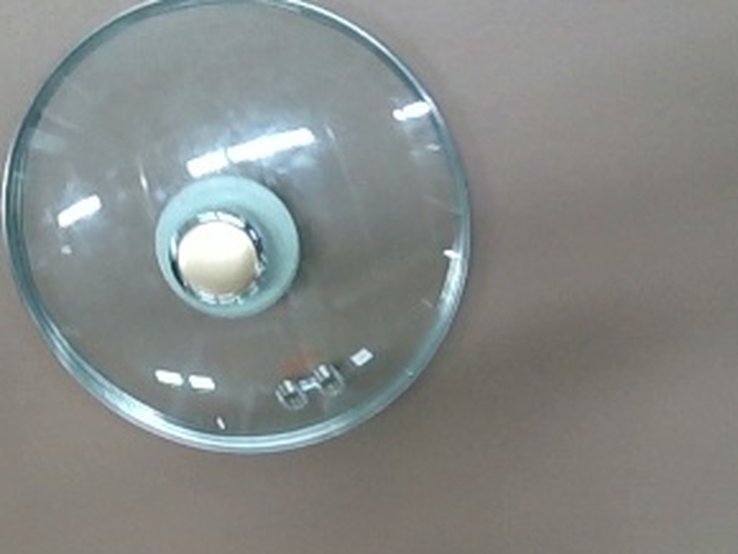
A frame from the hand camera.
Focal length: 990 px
The lid located at (236,187) has a width of 239 mm.
The lid located at (236,187) has a depth from the camera of 476 mm.
